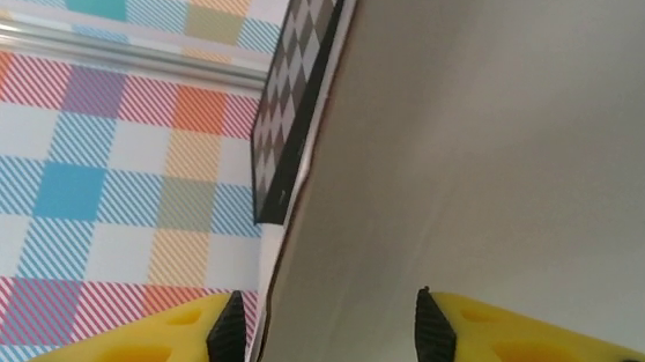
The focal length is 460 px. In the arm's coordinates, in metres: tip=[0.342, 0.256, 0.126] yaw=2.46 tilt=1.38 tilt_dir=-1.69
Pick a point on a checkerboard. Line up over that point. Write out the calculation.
Checkerboard: pixel (309, 28)
Where the gripper would land: (631, 332)
Error right in the image ~ -0.230 m
Error up in the image ~ 0.315 m
Image right, in the arm's axes = (cos(yaw), sin(yaw)) = (cos(2.46), sin(2.46)) = (-0.777, 0.630)
Image up, in the arm's axes = (-sin(yaw), cos(yaw)) = (-0.630, -0.777)
Move = error right * image right + error up * image up = -0.230 * (-0.777, 0.630) + 0.315 * (-0.630, -0.777) = (-0.020, -0.390) m
Goal = tip + move = (0.342, 0.256) + (-0.020, -0.390) = (0.322, -0.134) m
Distance to move = sqrt((-0.020)**2 + (-0.390)**2) = 0.391 m
Lined up before the move (within 0.02 m)? 0.391 >= 0.02, so no
